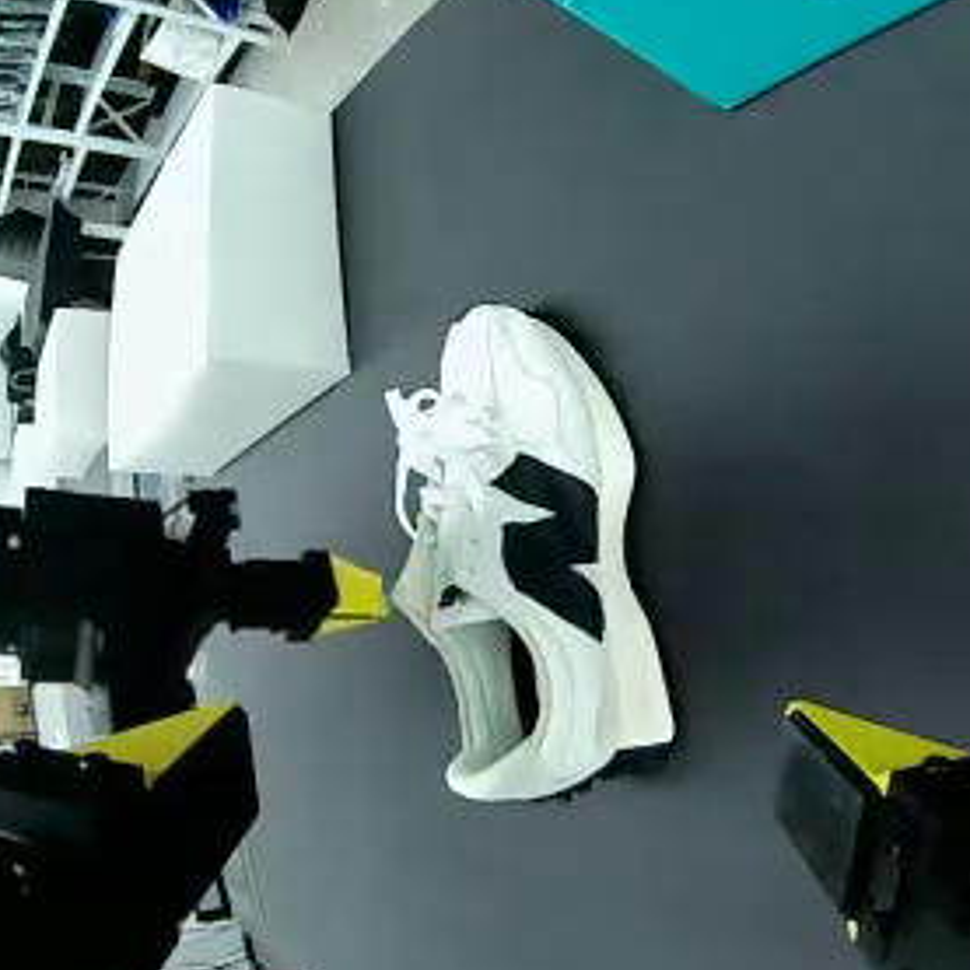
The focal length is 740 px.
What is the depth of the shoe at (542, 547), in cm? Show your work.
Physical size ≈ 12.0 cm
Edge pixels: (404, 568), (622, 535)
Size in pixels = √((622 - 404)² + (568 - 535)²) = 220 px
Distance from the camera = focal length · physical size / size in pixels = 740 · 12.0 / 220 = 40.4 cm
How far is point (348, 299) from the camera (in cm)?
66.1
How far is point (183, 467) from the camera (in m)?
0.835
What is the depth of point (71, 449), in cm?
148.7
